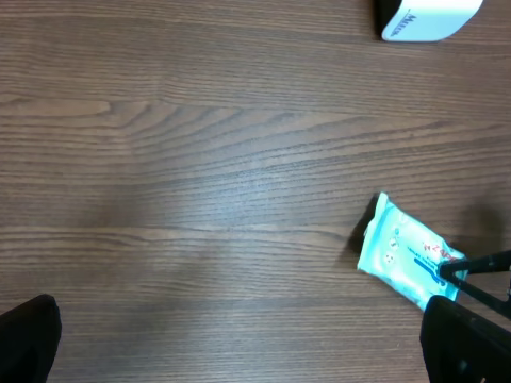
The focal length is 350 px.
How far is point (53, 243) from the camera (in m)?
0.318
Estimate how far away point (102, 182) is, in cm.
32.9
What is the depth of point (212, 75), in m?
0.354
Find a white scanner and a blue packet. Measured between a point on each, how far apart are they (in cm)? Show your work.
White scanner: at (416, 20), depth ≈ 35.4 cm
Blue packet: at (405, 253), depth ≈ 34.5 cm
Gap in the image plane ≈ 24.0 cm
Depth gap = 35.4 - 34.5 = 0.9 cm
Total distance = sqrt(gap in the image plane^2 + depth gap^2) = sqrt(24.0^2 + 0.9^2) = 24.0 cm
